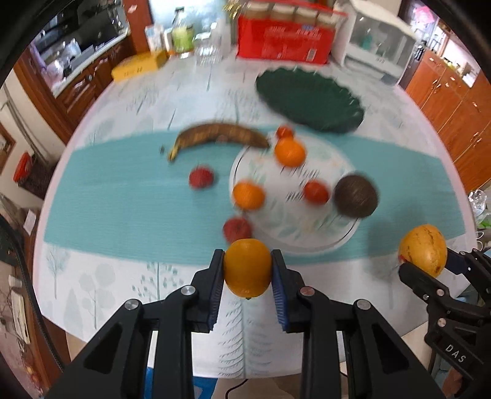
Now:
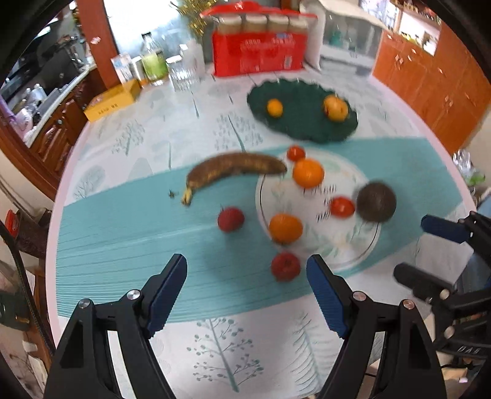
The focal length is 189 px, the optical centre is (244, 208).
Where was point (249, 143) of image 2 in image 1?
[246, 117]
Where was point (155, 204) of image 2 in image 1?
[146, 156]
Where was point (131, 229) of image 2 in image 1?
[121, 174]
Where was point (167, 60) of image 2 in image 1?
[196, 36]
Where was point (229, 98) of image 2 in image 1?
[242, 77]
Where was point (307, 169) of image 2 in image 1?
[289, 148]
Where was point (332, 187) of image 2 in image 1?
[314, 172]
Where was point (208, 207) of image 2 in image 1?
[188, 165]
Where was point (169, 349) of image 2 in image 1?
[118, 284]
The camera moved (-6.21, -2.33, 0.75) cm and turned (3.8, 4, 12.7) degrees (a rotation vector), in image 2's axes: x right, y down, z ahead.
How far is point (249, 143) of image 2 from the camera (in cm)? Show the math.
Same point in image 1: (246, 117)
Lens distortion: too large to triangulate
Depth by eye ≈ 31.4 cm
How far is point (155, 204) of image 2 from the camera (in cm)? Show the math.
Same point in image 1: (146, 156)
Lens distortion: too large to triangulate
Depth by eye ≈ 26.4 cm
